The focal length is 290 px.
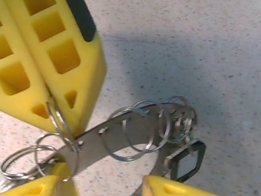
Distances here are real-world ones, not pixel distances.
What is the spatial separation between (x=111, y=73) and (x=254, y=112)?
0.549 ft

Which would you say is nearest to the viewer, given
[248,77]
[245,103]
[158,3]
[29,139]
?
[29,139]

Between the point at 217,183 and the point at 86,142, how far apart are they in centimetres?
20.0

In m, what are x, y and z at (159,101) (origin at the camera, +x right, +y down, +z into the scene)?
(0.032, 0.004, 0.331)

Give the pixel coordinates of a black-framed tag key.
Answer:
(185, 161)

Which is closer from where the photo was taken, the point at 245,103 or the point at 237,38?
the point at 245,103

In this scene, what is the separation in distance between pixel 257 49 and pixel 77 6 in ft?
1.088

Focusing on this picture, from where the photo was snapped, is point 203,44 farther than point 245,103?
Yes

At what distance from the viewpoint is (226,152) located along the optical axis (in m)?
0.294

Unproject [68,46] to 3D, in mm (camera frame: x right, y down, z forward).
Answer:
(-23, -19, 103)

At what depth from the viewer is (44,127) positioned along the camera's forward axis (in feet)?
0.342

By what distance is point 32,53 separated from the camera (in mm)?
98

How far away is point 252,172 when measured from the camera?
0.282 meters

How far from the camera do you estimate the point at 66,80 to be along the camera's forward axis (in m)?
0.103

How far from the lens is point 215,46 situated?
38.5 cm

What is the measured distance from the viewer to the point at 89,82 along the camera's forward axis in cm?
10.5

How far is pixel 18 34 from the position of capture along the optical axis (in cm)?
9.6

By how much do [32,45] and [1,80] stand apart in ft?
0.056

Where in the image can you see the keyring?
(120, 133)
